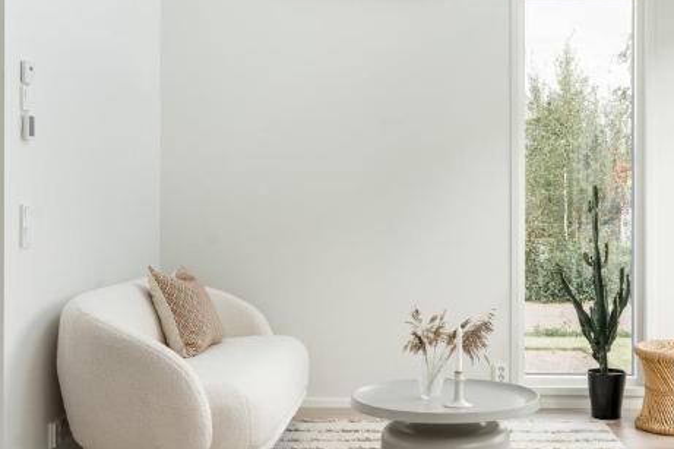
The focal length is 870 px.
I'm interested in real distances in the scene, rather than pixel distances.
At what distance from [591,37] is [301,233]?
5.94 feet

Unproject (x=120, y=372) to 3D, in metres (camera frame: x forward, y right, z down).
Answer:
(3.05, -0.72, 0.50)

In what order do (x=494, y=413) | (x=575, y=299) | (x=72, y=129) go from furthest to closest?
(x=575, y=299)
(x=72, y=129)
(x=494, y=413)

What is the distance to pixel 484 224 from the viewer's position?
4.35m

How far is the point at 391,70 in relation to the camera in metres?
4.39

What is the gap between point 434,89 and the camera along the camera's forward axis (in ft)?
14.3

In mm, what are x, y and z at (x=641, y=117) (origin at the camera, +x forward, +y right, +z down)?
(4282, 1558, -546)

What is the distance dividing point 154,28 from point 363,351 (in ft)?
6.36

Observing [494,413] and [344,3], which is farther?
[344,3]

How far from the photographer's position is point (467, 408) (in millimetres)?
2958

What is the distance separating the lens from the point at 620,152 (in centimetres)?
436

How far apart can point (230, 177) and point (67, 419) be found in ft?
5.29

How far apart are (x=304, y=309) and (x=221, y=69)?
4.25 ft

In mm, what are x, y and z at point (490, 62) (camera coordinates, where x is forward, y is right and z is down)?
(4334, 785, -827)

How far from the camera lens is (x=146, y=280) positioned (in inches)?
161

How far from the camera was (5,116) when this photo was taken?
9.69 feet

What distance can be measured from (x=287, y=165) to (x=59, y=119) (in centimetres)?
137

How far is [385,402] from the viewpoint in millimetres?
3085

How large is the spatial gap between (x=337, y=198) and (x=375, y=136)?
368mm

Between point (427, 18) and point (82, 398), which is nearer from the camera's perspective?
point (82, 398)

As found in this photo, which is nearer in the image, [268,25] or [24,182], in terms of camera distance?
[24,182]

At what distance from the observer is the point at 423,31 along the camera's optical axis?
4.37m

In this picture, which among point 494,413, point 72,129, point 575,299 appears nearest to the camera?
point 494,413
